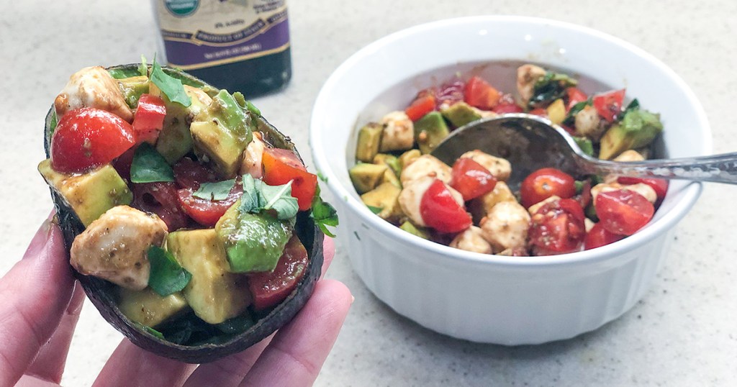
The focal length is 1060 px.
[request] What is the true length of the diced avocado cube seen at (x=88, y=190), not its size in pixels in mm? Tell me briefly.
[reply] Somewhere around 31 millimeters.
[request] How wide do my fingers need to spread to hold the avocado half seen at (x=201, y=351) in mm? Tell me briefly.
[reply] I'd estimate 85 millimeters.
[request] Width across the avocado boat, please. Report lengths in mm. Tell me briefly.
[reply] Roughly 83 millimeters.
